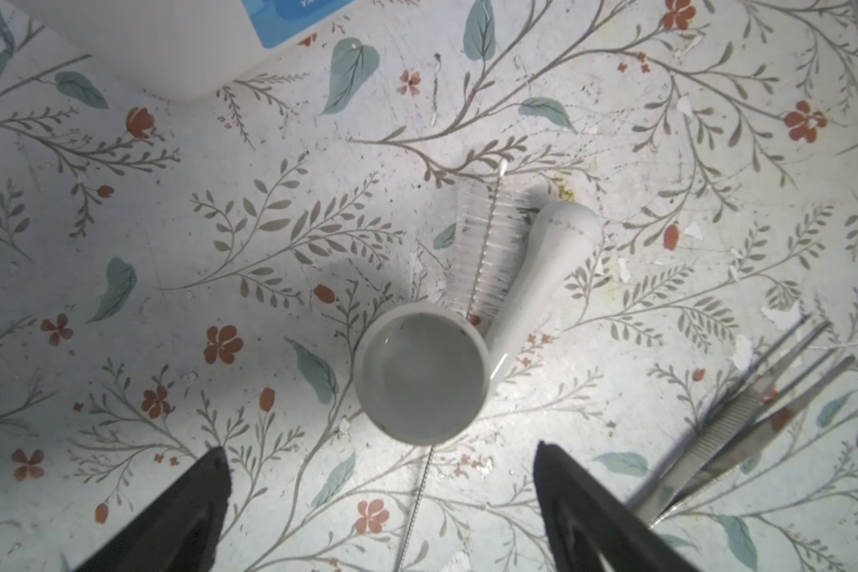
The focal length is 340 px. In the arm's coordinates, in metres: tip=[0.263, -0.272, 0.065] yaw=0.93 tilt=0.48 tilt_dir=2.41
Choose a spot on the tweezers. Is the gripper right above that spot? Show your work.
Tweezers: at (735, 436)
Going straight down, the gripper lands at: (377, 440)
Error right in the image ≈ 0.163 m
Error up in the image ≈ -0.017 m
Image right, in the arm's axes = (cos(yaw), sin(yaw)) = (cos(0.93), sin(0.93)) = (0.598, 0.802)
Image up, in the arm's axes = (-sin(yaw), cos(yaw)) = (-0.802, 0.598)
Move = error right × image right + error up × image up = 0.163 × (0.598, 0.802) + (-0.017) × (-0.802, 0.598) = (0.111, 0.121) m
New position = tip + move = (0.263, -0.272) + (0.111, 0.121) = (0.374, -0.151) m
Length of the move = √(0.111² + 0.121²) = 0.164 m
Lined up (within 0.02 m)? 0.164 ≥ 0.02, so no
